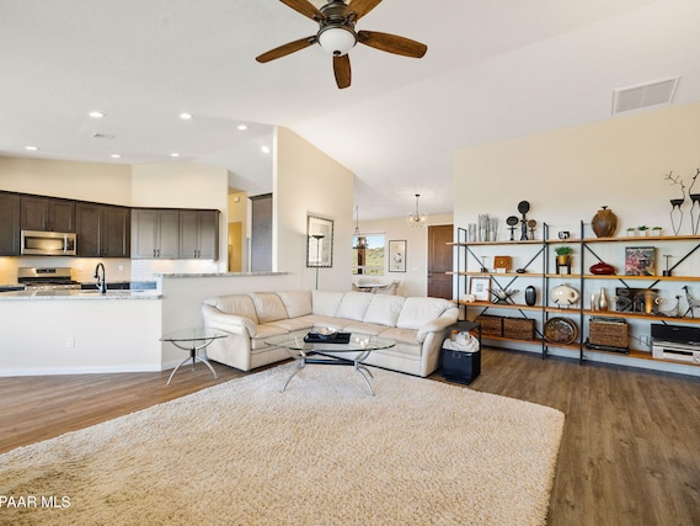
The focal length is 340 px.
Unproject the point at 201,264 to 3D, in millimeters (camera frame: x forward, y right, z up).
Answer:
(6720, -3014, -24)

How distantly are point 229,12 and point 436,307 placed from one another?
3.61 m

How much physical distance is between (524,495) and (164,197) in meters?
6.93

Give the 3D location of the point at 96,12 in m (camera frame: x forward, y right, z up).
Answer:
(2.48, -1.91, 1.88)

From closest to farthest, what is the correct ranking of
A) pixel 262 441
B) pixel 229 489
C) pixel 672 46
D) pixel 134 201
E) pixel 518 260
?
pixel 229 489 → pixel 262 441 → pixel 672 46 → pixel 518 260 → pixel 134 201

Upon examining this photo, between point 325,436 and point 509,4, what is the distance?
11.9 ft

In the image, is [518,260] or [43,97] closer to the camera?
[43,97]

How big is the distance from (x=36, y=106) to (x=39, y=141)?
1.36 meters

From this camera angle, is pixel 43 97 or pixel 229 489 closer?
pixel 229 489

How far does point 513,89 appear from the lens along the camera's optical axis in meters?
3.96

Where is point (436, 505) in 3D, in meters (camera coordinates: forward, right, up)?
(1.72, 0.44, -1.23)

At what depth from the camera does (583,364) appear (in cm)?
431

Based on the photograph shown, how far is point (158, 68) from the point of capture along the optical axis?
322 centimetres

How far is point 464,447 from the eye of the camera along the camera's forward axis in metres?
2.27

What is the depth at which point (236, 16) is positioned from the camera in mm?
2667

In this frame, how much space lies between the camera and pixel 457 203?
216 inches

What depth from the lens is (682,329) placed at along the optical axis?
3850 mm

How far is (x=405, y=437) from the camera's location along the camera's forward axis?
2382 millimetres

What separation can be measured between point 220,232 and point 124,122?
104 inches

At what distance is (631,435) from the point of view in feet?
8.32

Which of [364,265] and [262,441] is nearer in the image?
[262,441]

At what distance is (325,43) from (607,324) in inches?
174

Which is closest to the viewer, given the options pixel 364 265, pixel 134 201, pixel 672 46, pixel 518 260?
pixel 672 46
